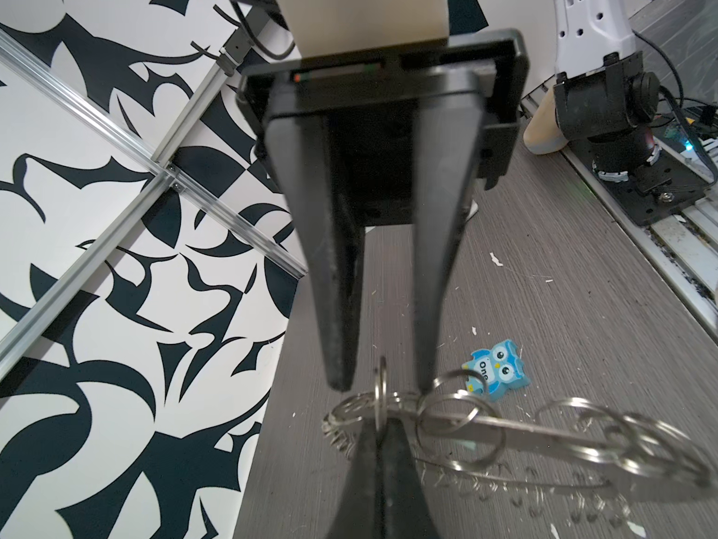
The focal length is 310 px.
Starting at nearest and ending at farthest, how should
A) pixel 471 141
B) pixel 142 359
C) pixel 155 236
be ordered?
pixel 471 141
pixel 142 359
pixel 155 236

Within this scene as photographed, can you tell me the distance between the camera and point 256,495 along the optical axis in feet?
1.871

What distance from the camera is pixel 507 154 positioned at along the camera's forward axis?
0.129m

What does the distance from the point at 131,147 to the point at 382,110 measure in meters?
0.852

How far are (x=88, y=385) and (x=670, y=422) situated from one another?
29.81 inches

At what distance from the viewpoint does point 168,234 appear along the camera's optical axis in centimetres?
74.4

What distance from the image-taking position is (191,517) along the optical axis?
563 mm

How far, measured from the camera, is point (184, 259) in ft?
2.466

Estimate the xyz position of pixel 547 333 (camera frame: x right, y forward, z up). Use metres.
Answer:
(0.222, 0.354, -0.070)

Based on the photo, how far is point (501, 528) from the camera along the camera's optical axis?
29.4 centimetres

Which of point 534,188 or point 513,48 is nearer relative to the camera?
point 513,48

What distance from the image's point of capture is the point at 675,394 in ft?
0.827

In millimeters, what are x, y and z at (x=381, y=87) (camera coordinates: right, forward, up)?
(8, 102, 57)

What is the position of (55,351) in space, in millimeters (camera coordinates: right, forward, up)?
(-476, 528, -120)

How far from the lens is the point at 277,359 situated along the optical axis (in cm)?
82.2

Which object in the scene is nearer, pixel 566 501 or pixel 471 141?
pixel 471 141

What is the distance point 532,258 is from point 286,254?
71.2cm

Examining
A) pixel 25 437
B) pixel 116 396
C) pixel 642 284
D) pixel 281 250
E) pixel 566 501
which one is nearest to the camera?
pixel 566 501

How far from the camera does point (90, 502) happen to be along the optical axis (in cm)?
49.0

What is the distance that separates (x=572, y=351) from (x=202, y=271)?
0.753 metres

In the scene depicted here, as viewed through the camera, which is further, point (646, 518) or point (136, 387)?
point (136, 387)

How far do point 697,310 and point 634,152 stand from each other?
0.604ft

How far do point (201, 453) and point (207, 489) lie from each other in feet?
0.193
